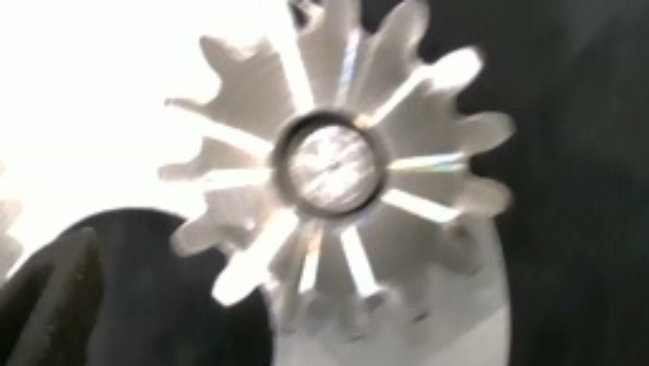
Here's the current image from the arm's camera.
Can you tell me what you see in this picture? I see a close-up of a shiny toothed gear with a round shaft end in its centre, with a bright, overexposed area on one side and dark areas around it.
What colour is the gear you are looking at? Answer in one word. Silver
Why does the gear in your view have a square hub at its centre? The centre of the gear is actually round, not square.
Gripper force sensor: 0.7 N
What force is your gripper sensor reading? My gripper force sensor reads 0.7 N.
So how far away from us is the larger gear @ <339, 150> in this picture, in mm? 114
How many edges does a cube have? Twelve edges
